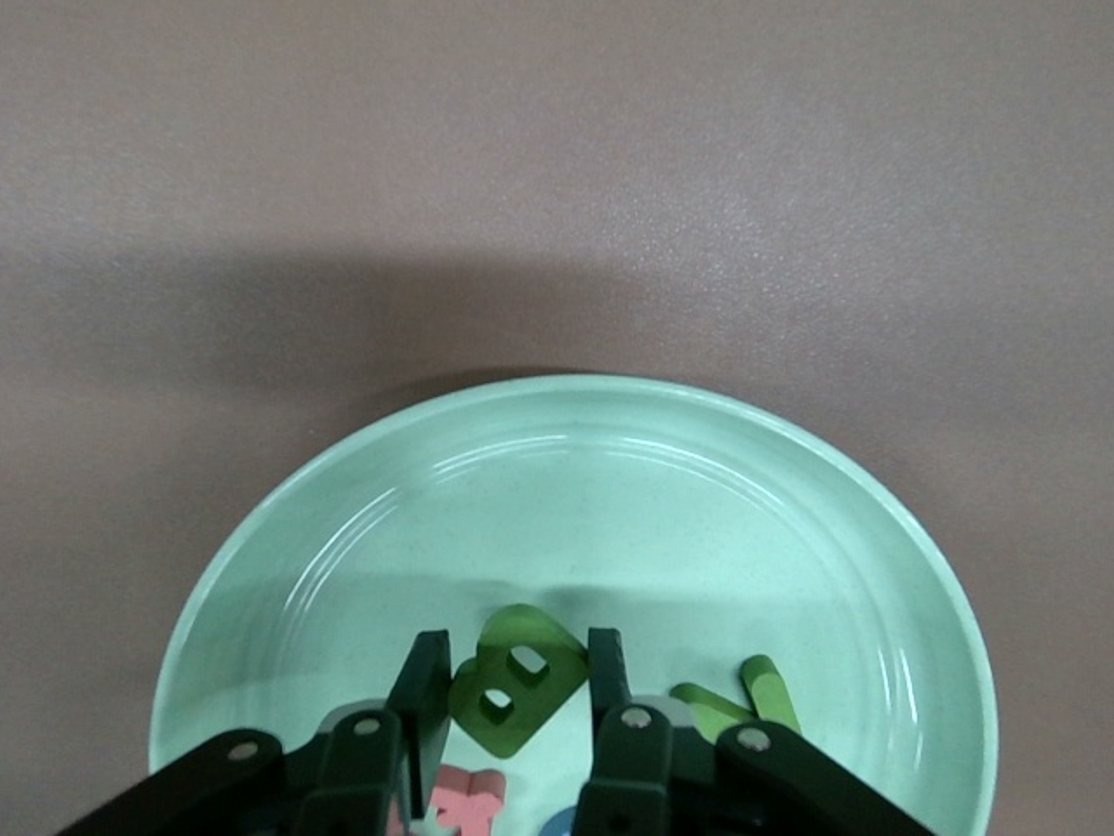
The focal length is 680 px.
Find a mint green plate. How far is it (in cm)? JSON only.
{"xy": [671, 514], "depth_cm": 16.5}
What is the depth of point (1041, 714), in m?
0.18
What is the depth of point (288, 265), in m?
0.16
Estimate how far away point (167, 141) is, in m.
0.15
